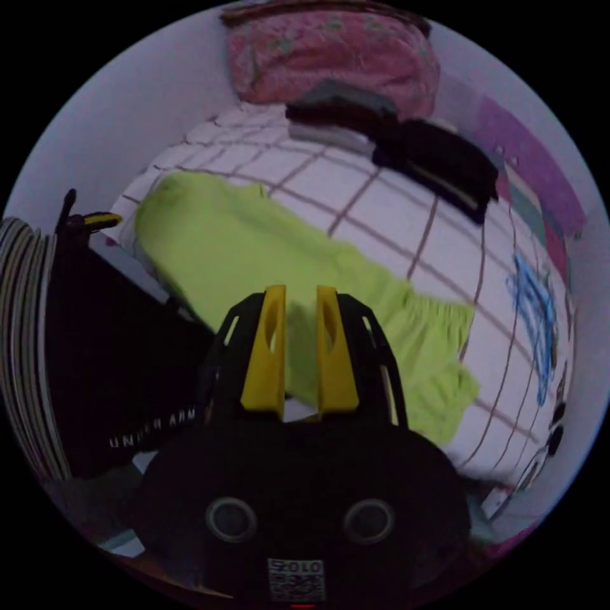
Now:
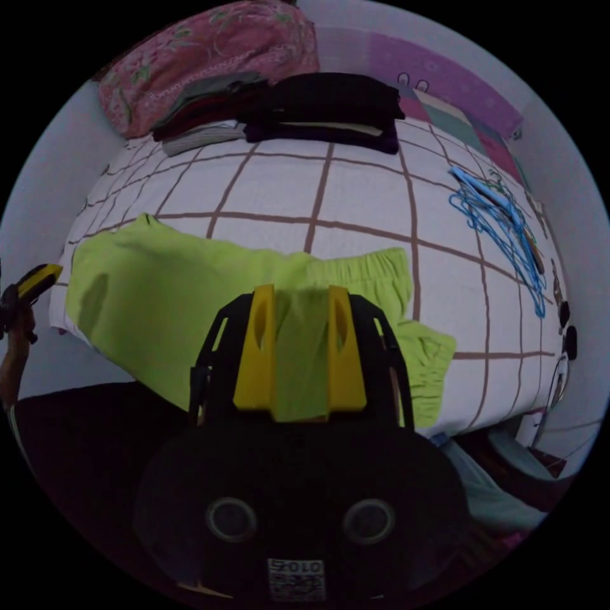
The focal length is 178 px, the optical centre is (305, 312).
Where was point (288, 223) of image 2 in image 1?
[397, 252]
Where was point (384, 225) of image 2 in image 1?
[460, 284]
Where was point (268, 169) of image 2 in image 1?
[388, 198]
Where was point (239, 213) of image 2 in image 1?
[362, 224]
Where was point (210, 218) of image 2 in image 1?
[334, 217]
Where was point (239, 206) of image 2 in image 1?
[363, 218]
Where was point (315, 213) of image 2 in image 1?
[418, 253]
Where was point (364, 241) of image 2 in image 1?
[444, 290]
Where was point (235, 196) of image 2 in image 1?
[360, 208]
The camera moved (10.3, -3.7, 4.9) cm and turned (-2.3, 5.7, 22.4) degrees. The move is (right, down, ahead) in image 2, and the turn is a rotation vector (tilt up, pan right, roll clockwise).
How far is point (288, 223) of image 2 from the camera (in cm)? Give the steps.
In image 1: (397, 252)
Lens distortion: too large to triangulate
Depth ≈ 23.1 cm
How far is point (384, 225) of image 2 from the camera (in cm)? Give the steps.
In image 1: (460, 284)
Lens distortion: too large to triangulate
Depth ≈ 23.0 cm
